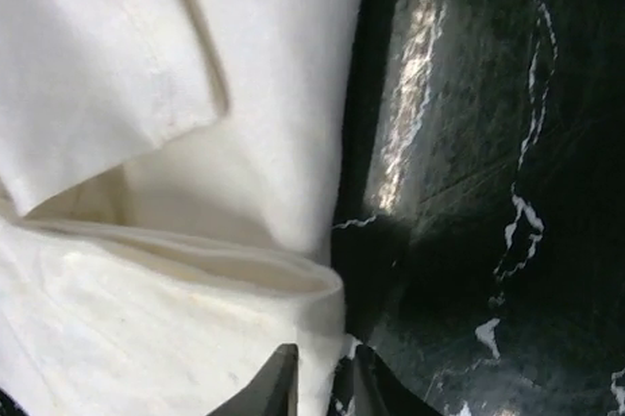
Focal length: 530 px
To get my fingers lined up with the cloth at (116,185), which way and how far do I move sideways?
a. right: 6.7 centimetres
b. left: 6.7 centimetres
Answer: b
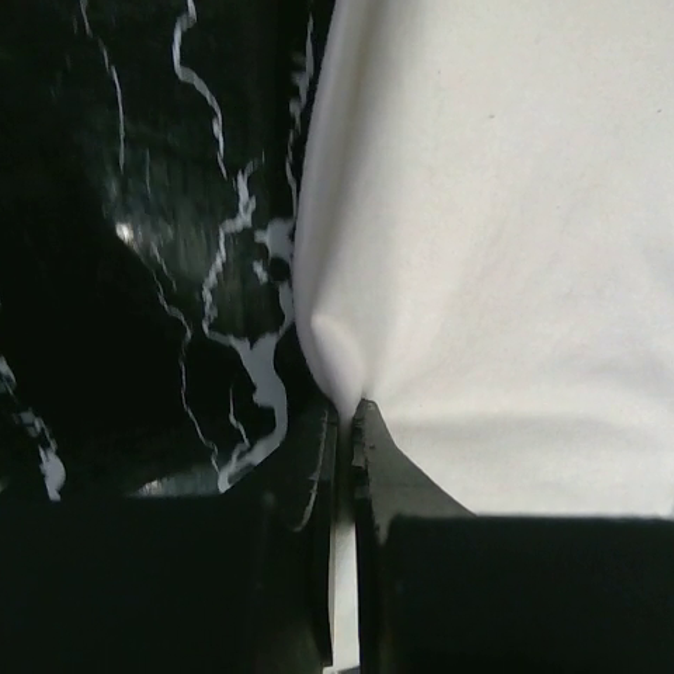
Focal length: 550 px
To get my fingers lined up with the cloth at (546,263), which way and how far do I move sideways?
a. right: 6.6 centimetres
b. left: 6.6 centimetres
Answer: a
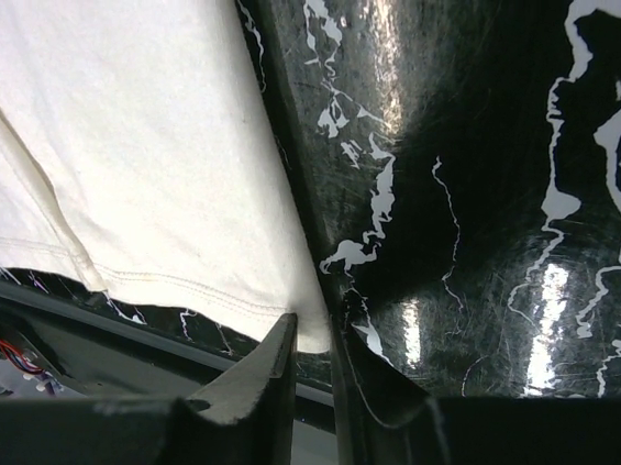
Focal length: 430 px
To get my fingers lined up with the cloth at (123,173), which way and how far do I move sideways?
a. left: 6.5 centimetres
b. right: 6.5 centimetres
Answer: a
